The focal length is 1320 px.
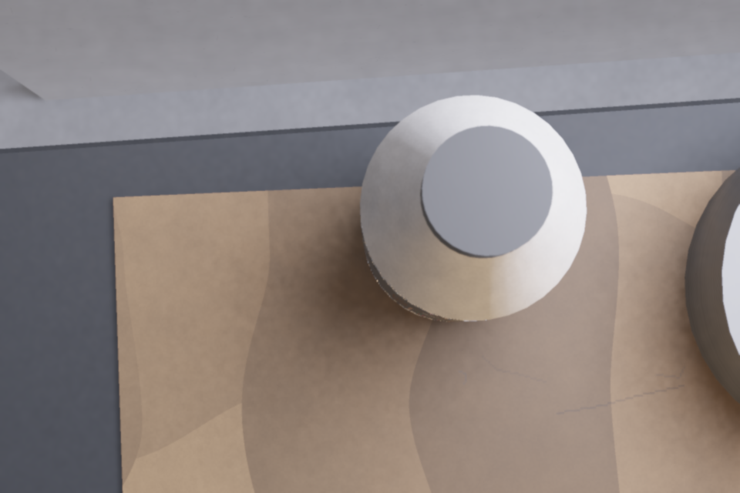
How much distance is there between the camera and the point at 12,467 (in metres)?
0.444

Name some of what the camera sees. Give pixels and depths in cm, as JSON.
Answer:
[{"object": "bottle", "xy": [471, 209], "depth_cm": 30.1}]

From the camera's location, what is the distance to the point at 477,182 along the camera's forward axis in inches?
11.86

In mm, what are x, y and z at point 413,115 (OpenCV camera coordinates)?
(11, -34, 345)

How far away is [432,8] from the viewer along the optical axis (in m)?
1.076

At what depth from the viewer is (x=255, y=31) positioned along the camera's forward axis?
3.657 ft

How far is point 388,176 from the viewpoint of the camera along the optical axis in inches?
13.19

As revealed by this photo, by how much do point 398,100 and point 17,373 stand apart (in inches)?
37.30

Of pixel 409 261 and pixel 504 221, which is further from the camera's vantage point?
pixel 409 261

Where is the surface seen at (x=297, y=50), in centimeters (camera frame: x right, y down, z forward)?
(-6.7, -17.9, 120.3)

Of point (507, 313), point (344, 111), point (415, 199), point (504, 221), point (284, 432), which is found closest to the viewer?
point (504, 221)

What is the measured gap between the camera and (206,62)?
4.034ft

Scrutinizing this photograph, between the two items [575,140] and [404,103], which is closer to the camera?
[575,140]

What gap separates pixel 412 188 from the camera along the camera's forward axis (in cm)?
32.3

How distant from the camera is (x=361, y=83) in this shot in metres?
1.362

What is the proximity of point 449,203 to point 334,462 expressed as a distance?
16.5 centimetres

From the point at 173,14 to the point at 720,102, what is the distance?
661 mm

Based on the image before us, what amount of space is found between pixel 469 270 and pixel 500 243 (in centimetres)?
2.5
